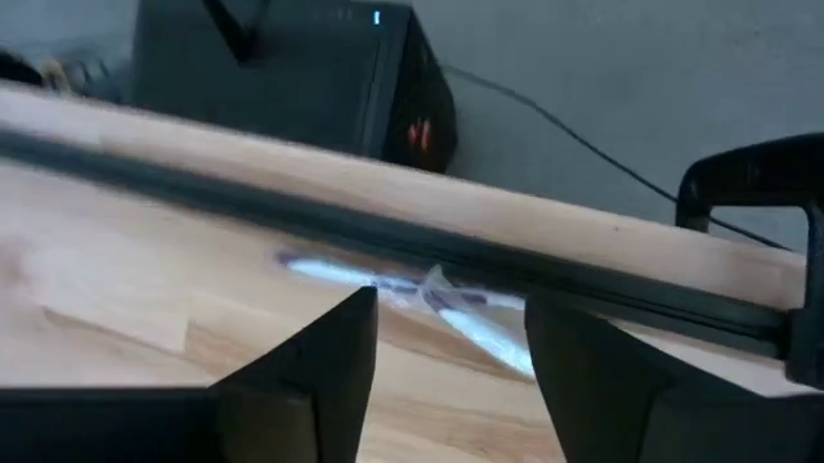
- the black clamp at x=767, y=174 horizontal side vs hand: right
- the black clamp at x=767, y=174 along-axis offset from the jaw tips (centimeters): 9.9
